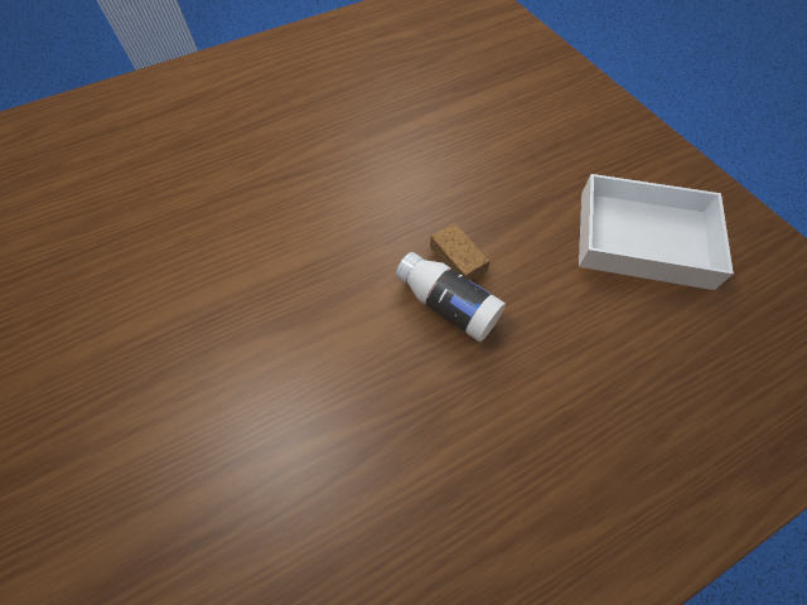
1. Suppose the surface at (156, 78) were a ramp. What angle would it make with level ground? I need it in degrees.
0
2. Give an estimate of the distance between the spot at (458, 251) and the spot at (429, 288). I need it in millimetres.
65
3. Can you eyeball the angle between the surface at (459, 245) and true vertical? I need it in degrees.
90
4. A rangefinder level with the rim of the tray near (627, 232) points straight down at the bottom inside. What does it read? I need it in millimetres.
28
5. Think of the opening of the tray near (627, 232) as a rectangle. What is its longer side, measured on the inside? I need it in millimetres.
130
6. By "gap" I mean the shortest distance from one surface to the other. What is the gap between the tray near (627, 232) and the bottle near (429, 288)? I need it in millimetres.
106
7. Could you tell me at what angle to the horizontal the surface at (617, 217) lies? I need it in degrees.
0
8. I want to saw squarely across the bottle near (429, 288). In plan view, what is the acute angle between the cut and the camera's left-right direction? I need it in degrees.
50
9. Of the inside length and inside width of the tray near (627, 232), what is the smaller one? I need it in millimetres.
98
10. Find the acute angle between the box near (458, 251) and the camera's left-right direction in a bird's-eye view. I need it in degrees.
56
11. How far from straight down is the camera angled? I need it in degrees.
29
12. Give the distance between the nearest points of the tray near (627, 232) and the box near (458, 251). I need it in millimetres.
97
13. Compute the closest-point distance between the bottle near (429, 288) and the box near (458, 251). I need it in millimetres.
6
